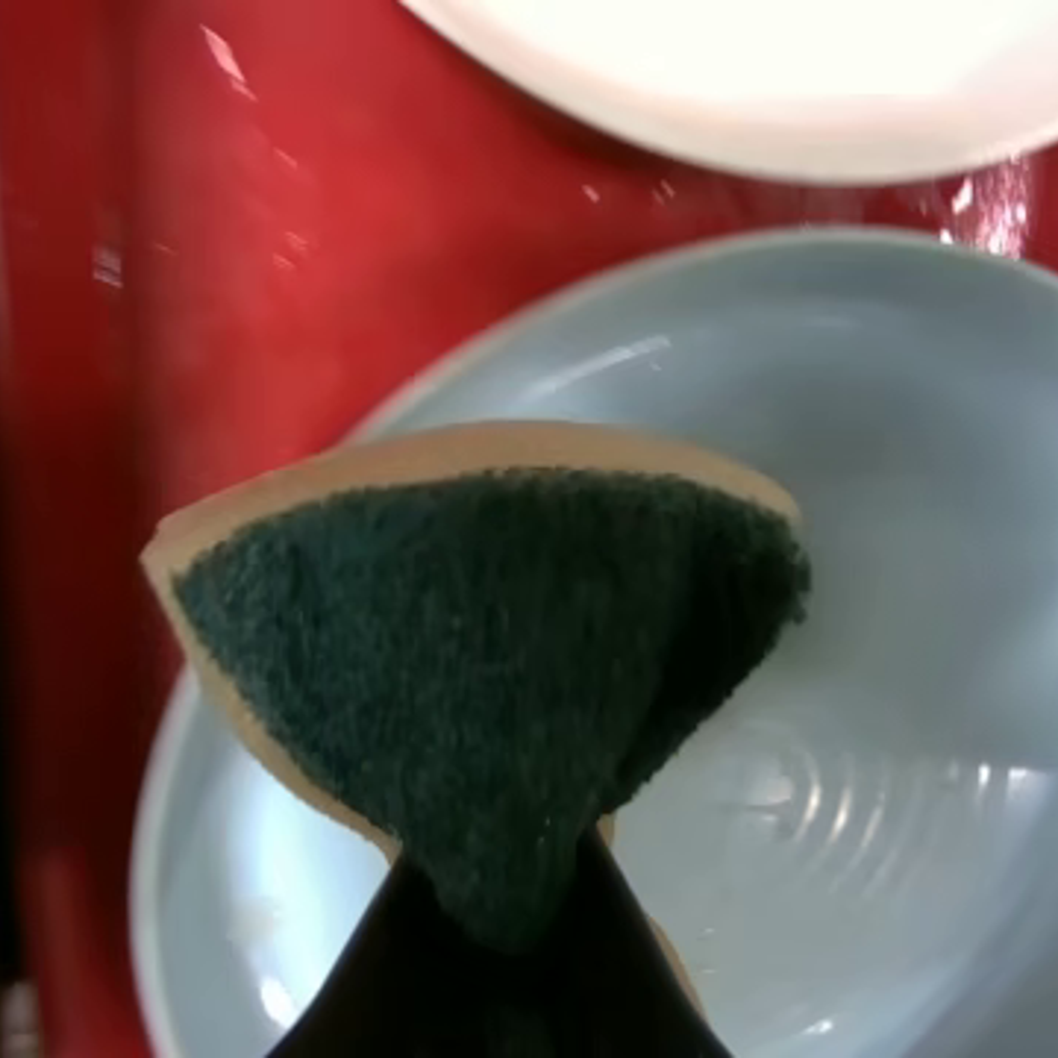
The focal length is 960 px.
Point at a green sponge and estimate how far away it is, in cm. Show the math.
Pixel: (486, 630)
Endpoints: (324, 787), (630, 474)
Span in the image = √((630 − 324)² + (787 − 474)²) = 438 px
Physical span ≈ 3.6 cm
Depth = focal length × physical span ÷ span in the image = 960 × 3.6 ÷ 438 = 7.9 cm
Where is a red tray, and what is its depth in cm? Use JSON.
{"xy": [263, 201], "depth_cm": 12.2}
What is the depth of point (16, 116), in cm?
11.0
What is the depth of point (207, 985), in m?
0.141
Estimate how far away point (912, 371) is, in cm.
14.3
